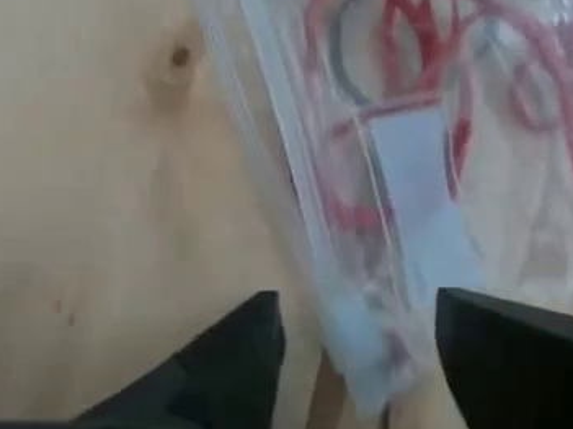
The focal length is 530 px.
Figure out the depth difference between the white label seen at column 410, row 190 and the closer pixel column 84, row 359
0.037m

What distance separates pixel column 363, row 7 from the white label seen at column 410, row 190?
0.052m

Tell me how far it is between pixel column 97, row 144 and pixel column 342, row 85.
0.061m

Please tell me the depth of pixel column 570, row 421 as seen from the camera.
0.057m

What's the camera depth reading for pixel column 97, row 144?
0.105m

